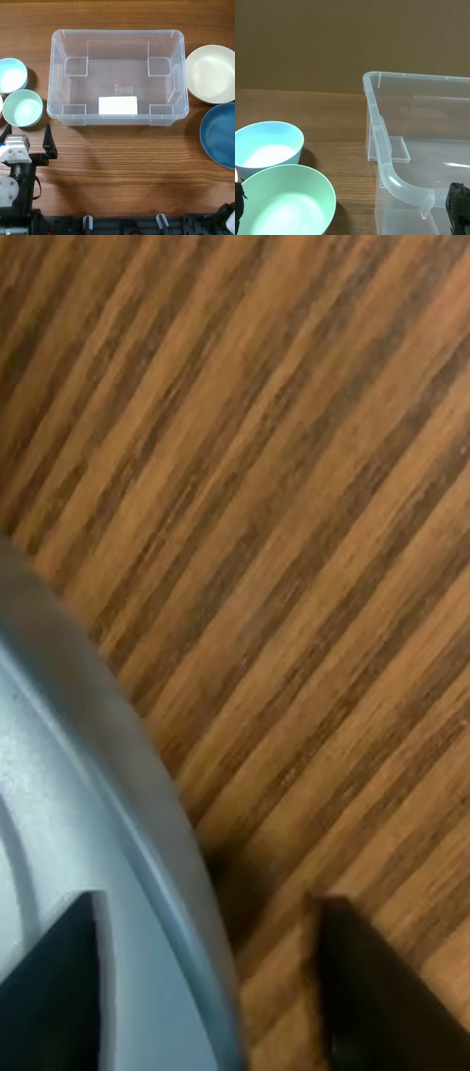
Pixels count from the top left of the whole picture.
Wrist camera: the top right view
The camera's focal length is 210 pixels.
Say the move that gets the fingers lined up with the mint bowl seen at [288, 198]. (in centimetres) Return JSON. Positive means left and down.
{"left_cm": 7.8, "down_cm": 15.2}
